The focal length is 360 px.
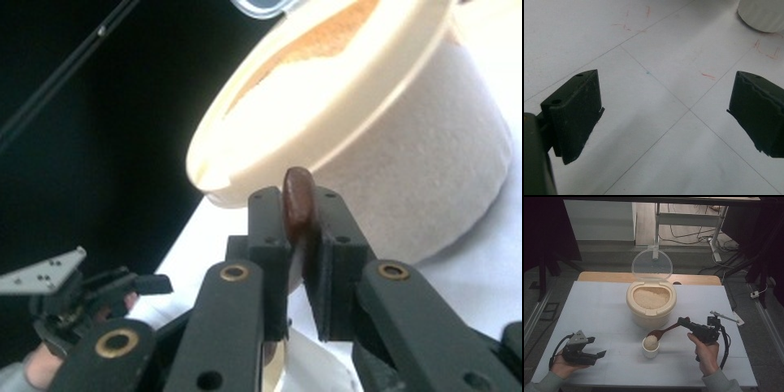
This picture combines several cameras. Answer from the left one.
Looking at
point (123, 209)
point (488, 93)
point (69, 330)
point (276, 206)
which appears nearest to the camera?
point (276, 206)

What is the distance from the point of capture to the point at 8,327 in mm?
994

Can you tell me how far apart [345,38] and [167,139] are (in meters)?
1.082

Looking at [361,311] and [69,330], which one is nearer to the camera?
[361,311]

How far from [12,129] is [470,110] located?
1156 millimetres

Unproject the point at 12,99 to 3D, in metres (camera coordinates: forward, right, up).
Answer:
(0.995, -0.705, 0.275)

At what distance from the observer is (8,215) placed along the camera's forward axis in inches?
38.94

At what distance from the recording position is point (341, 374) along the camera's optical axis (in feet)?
0.718

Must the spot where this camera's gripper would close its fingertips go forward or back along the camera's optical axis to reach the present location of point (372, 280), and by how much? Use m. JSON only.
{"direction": "back", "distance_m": 0.044}

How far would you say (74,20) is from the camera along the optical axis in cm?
109.0

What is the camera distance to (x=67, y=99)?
3.522 ft

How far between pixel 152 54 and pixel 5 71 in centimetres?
43.8

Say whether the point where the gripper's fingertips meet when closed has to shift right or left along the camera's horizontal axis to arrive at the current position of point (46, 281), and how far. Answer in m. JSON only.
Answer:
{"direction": "left", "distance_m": 0.218}

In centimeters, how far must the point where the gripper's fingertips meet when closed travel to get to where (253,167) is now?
6.4

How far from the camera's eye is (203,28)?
1332mm

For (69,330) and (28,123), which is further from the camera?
(28,123)

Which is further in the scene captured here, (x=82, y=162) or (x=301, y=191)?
(x=82, y=162)

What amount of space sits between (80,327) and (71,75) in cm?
96.6

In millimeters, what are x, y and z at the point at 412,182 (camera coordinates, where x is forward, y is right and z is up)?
(184, 78, 7)

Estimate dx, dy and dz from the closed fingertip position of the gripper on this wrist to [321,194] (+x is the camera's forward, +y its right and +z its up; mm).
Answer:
(-4, 10, 7)

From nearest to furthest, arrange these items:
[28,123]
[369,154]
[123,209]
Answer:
1. [369,154]
2. [28,123]
3. [123,209]

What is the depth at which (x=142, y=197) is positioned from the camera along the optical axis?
1.207 m

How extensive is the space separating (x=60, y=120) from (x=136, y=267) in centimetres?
52.0

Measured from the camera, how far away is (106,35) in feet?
3.742

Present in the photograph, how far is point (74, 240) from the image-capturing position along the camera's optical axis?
3.565ft

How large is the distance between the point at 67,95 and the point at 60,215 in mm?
363

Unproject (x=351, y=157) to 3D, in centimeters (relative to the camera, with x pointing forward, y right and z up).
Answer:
(17.0, 4.3, 1.8)
